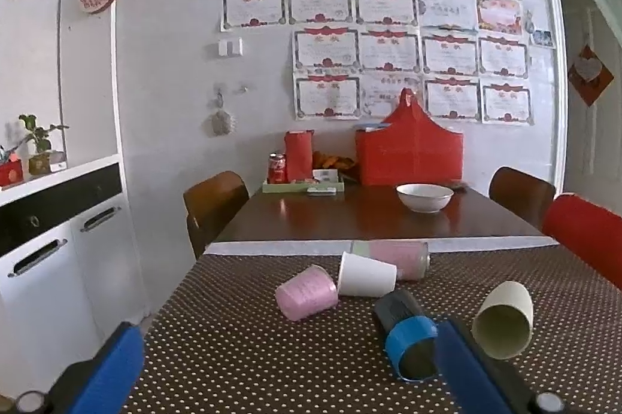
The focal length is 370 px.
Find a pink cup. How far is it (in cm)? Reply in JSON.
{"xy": [309, 292], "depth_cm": 51.5}
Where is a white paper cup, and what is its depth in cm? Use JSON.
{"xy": [362, 276], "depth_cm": 55.5}
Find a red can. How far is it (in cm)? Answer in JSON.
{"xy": [276, 163], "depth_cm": 141.1}
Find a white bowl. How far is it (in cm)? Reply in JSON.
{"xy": [415, 197], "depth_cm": 99.8}
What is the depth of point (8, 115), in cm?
119.5
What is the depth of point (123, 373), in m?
0.096
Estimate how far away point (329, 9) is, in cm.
137.5
